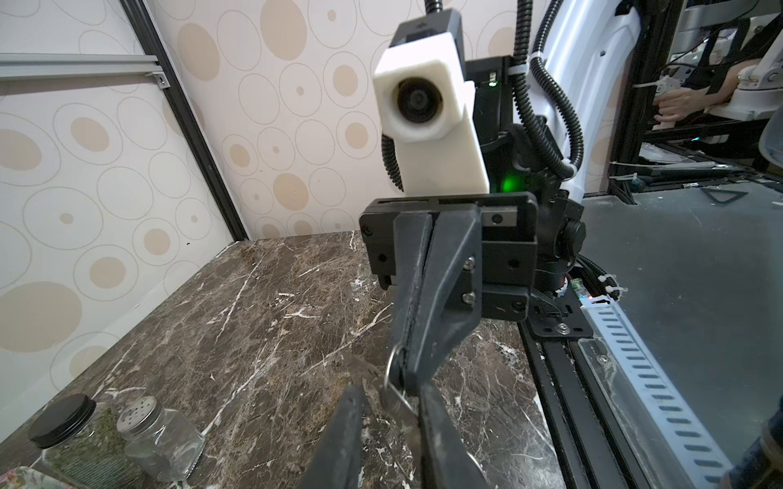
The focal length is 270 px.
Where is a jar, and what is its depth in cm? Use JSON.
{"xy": [164, 442], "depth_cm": 27.4}
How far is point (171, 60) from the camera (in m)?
0.653
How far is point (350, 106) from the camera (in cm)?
64.0
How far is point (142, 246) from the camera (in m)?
0.604
